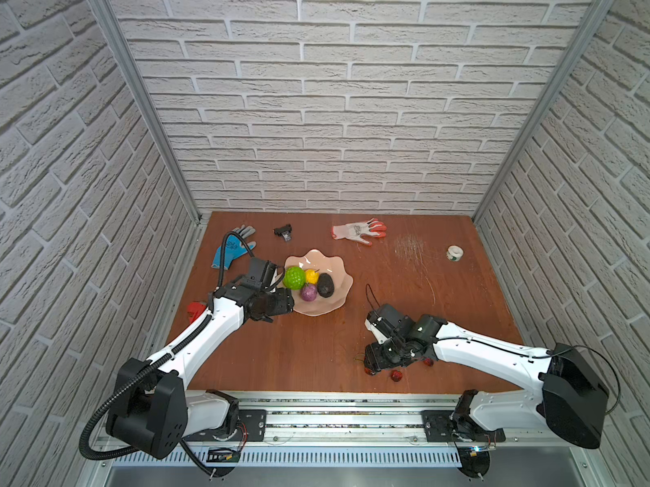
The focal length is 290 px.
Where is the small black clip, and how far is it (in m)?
(285, 232), 1.165 m
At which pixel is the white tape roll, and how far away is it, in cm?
(455, 253), 110.2 cm
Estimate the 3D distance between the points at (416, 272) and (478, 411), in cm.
52.1
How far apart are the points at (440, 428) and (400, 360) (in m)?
0.23
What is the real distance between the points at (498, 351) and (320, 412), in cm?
49.6
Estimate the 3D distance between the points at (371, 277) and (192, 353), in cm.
71.0
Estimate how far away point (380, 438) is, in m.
0.76
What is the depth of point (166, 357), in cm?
44.1
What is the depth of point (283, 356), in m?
0.87
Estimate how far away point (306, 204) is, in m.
1.24
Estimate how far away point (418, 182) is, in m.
1.16
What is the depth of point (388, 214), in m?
1.28
